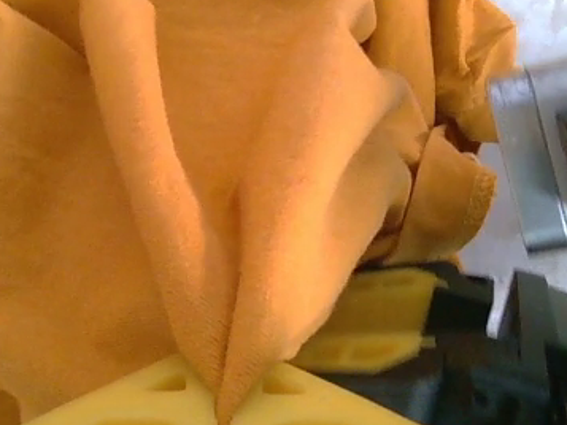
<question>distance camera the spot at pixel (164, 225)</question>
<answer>4.0 inches.</answer>
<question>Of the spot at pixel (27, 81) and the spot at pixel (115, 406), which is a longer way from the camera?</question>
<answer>The spot at pixel (27, 81).</answer>
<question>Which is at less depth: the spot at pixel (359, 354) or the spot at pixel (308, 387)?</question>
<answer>The spot at pixel (308, 387).</answer>
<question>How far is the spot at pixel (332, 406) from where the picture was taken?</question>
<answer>3.1 inches.</answer>
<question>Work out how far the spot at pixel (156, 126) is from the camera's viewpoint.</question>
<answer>4.5 inches.</answer>
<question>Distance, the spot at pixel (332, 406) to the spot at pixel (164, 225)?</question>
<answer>1.6 inches.</answer>
